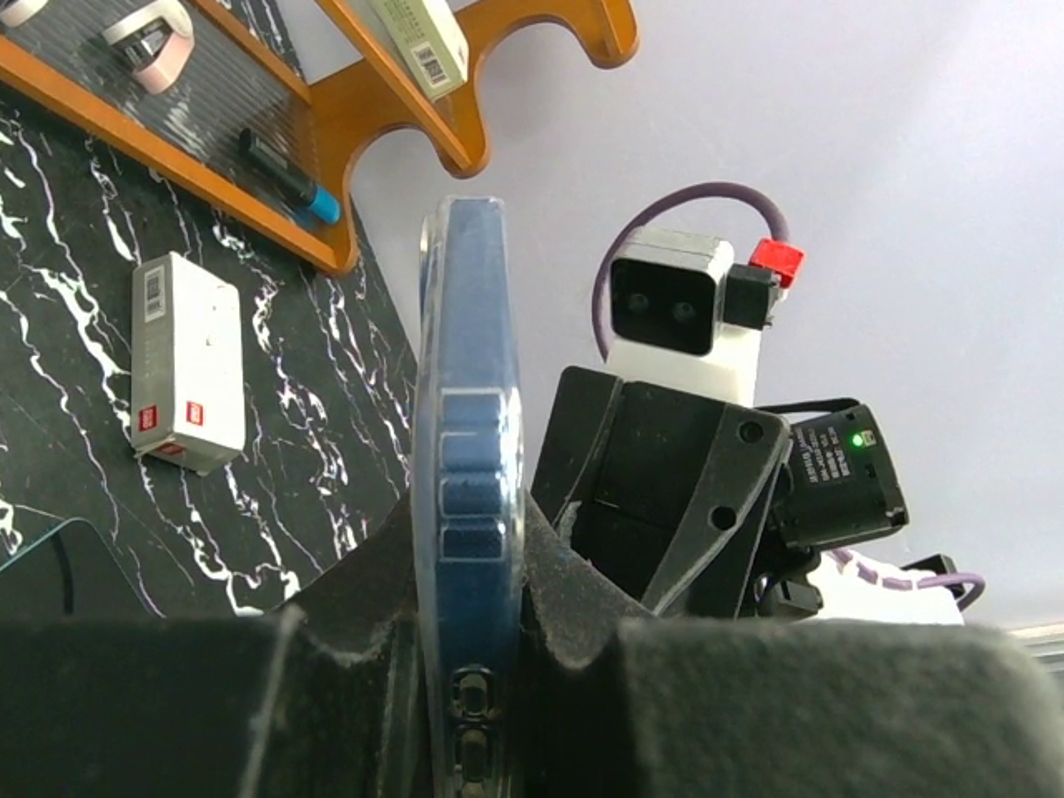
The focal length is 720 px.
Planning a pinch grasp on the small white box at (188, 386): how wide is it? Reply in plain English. From the image, the width of the small white box at (188, 386) is estimated at 6.0 cm.
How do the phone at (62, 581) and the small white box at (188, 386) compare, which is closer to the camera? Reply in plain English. Looking at the phone at (62, 581) and the small white box at (188, 386), what sits nearer the lens is the phone.
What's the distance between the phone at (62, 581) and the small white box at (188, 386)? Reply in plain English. The small white box at (188, 386) lies at a distance from the phone at (62, 581) of about 11.7 cm.
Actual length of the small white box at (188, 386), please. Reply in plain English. A ruler laid along the small white box at (188, 386) would read about 12.0 cm.
